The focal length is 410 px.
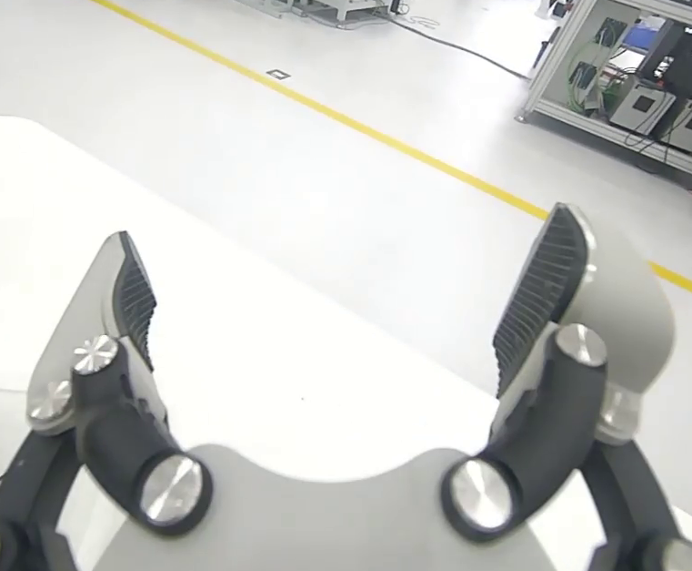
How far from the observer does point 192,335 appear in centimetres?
35.9

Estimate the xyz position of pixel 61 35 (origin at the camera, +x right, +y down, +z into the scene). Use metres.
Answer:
(-1.645, -1.435, 2.024)

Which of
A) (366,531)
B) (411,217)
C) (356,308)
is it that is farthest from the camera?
(411,217)

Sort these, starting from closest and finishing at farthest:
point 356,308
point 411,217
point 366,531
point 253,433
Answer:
point 366,531
point 253,433
point 356,308
point 411,217

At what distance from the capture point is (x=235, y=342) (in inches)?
14.36

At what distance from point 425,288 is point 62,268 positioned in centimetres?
127.1

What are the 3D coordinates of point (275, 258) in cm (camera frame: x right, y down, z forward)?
(-24.8, -11.0, 142.7)

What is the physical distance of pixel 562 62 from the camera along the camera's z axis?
2.478 metres

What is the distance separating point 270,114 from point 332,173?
1.854ft

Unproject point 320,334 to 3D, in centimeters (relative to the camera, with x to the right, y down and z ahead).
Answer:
(-2.5, 4.1, 39.3)

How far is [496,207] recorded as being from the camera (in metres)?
1.982

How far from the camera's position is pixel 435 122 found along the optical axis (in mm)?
2444

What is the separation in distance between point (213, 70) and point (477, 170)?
1.666m

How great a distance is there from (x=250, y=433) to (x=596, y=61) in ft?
10.298

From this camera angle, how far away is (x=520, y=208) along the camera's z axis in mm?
2040

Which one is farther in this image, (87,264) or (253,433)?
(87,264)

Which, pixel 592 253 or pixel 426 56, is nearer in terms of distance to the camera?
pixel 592 253

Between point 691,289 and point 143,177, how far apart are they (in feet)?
7.859

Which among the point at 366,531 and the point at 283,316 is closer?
the point at 366,531

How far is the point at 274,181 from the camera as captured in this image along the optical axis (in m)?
1.690

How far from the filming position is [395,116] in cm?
238.2

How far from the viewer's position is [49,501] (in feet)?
0.251

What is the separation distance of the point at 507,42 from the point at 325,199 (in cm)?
374.2
